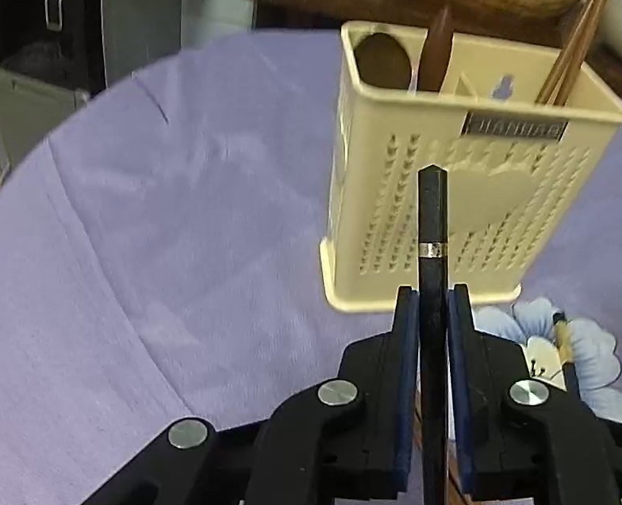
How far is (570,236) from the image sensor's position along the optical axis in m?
0.35

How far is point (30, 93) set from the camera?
2.501 ft

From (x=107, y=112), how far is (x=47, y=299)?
199 millimetres

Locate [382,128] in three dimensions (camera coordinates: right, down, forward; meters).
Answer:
(0.029, -0.051, 0.196)

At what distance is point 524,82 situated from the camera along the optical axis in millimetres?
250

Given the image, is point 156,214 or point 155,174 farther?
point 155,174

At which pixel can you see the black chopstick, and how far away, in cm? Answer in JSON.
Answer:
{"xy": [433, 434], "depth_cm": 12.7}

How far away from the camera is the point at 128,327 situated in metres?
0.28

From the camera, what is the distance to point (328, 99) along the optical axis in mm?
448

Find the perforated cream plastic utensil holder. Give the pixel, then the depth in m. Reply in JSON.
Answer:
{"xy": [461, 180], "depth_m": 0.220}

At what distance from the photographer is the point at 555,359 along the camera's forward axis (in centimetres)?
27.7

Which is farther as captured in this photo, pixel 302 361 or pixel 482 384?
pixel 302 361

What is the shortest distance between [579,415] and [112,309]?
0.27 m

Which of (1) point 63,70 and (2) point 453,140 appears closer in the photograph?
(2) point 453,140

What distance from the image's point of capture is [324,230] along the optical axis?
0.34 m

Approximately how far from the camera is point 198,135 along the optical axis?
39.3 cm

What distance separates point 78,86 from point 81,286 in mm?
583

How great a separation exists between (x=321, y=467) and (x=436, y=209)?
0.07 metres

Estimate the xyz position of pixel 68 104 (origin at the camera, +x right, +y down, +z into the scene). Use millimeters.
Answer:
(-433, -228, 742)
